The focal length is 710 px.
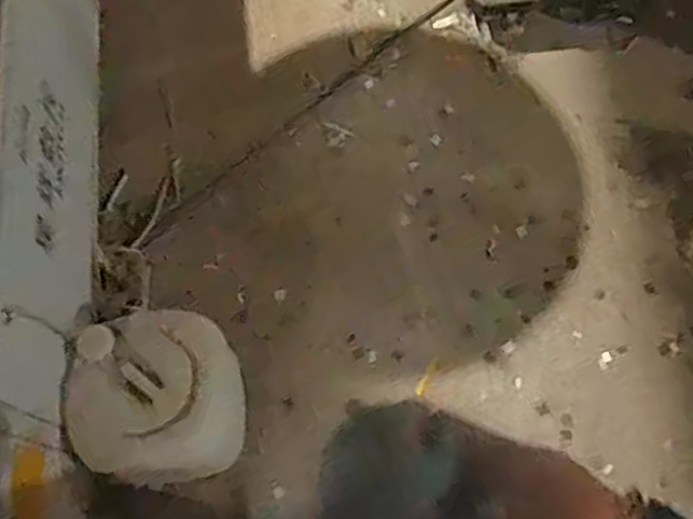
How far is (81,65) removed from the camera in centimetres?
159.5

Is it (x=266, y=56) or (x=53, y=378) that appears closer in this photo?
(x=53, y=378)

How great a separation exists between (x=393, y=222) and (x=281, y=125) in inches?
15.74

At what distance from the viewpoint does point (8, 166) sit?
1.160 m

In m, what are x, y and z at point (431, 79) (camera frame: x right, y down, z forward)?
(0.223, -0.472, 1.855)

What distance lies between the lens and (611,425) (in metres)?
1.564

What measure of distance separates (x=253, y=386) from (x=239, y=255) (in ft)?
1.029

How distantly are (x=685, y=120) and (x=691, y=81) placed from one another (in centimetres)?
10.4

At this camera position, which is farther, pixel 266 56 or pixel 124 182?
pixel 266 56

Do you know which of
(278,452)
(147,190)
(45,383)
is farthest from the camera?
(147,190)

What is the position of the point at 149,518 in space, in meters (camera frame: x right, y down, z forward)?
(-0.374, 0.492, 1.345)

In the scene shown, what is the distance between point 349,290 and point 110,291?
536mm

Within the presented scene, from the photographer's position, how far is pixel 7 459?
1.010 m

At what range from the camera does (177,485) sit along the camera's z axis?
1385mm

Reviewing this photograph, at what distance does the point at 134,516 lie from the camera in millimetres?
1321

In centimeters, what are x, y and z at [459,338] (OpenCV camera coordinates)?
(25.4, 17.8, 159.3)

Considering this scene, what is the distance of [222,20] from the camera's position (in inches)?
73.98

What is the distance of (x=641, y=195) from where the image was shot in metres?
1.729

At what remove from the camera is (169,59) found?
178.6 cm

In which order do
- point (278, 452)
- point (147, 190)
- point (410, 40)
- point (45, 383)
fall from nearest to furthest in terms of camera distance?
point (45, 383), point (278, 452), point (147, 190), point (410, 40)

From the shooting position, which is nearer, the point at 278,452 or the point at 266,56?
the point at 278,452

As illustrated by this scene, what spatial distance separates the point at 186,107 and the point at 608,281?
1.111 m

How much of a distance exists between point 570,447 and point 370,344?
48.1 centimetres
